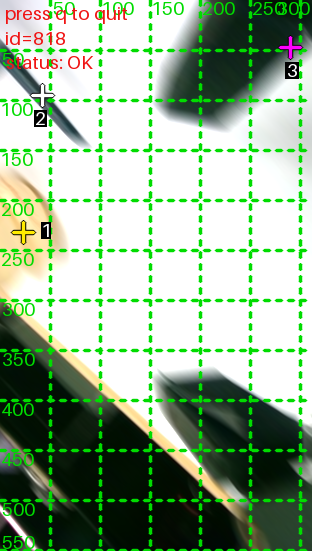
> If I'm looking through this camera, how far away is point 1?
234 mm
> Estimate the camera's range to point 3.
68 mm
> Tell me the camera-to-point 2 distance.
126 mm
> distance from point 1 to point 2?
132 mm
